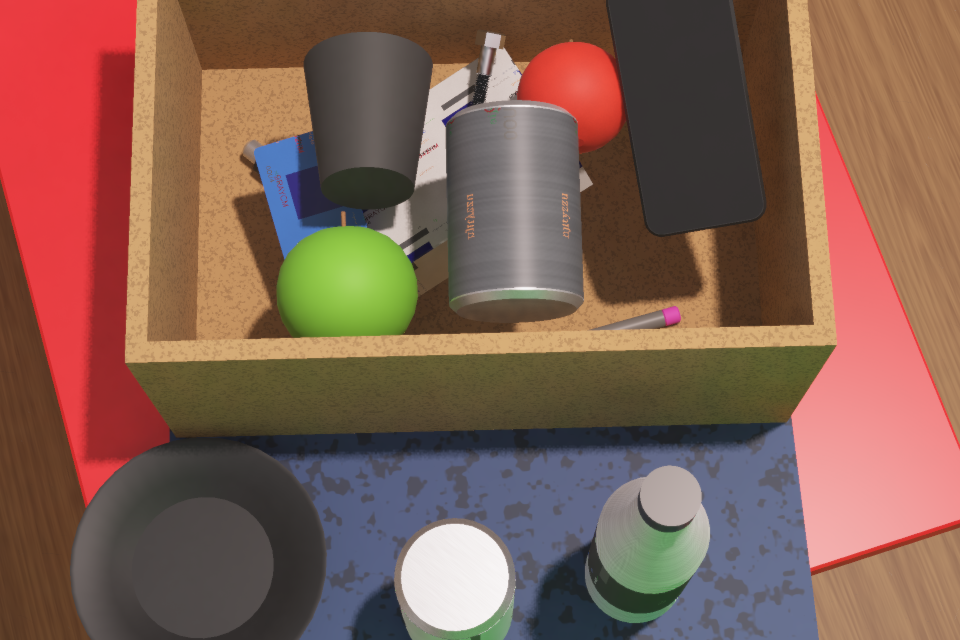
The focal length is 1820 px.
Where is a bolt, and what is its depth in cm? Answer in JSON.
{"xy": [486, 61], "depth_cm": 110.4}
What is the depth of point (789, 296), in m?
1.050
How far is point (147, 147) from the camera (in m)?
1.009
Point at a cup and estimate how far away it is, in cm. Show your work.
Pixel: (367, 116)
Opposite edges: (363, 32), (388, 206)
Size in the image = √((388 - 363)² + (206 - 32)²) = 176 px
Real size ≈ 10.1 cm
Depth = focal length · real size / size in the image = 1820 · 10.1 / 176 = 104.4 cm
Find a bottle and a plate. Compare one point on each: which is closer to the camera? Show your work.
Bottle: at (647, 545), depth ≈ 93.6 cm
Plate: at (199, 548), depth ≈ 111.0 cm
Comparison: 93.6 < 111.0
Closer: bottle
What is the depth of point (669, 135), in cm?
103.9
